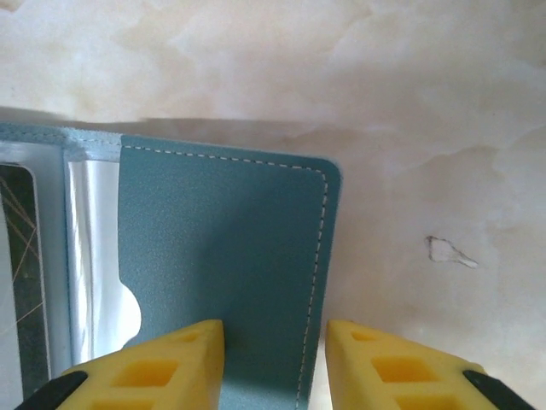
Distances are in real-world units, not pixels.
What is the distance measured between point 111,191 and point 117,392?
52 millimetres

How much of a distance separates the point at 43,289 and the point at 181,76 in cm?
7.1

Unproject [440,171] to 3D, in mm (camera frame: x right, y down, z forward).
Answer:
(46, -10, 91)

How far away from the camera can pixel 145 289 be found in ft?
0.31

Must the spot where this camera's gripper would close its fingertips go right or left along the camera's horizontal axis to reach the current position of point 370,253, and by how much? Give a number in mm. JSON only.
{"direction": "right", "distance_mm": 28}

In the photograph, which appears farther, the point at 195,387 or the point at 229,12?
the point at 229,12

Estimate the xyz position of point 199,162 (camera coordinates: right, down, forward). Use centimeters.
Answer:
(-1.9, -1.2, 8.6)

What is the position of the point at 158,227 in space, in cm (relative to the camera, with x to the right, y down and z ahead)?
(-3.1, 0.5, 9.0)

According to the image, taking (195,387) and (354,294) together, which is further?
(354,294)

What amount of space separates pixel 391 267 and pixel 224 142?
0.197 ft

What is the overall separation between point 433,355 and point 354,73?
0.227 feet

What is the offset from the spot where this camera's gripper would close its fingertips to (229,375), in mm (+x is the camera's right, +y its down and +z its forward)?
(-14, 14, 5)

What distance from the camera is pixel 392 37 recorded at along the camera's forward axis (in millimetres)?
85

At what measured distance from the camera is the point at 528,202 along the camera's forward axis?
9.1 cm

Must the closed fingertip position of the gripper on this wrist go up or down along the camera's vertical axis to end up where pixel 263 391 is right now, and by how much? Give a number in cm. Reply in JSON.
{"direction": "down", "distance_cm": 1.9}

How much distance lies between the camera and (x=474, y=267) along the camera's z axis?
0.10m

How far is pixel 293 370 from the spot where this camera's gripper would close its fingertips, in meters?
0.01

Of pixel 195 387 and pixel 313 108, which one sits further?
pixel 313 108

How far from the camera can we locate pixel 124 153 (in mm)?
87

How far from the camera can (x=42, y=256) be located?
3.62 inches

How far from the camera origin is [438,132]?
8.9 cm

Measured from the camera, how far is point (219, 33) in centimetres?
8.7

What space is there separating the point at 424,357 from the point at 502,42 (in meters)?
0.08

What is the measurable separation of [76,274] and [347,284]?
0.08 metres

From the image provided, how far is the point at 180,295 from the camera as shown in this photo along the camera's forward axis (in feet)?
0.31
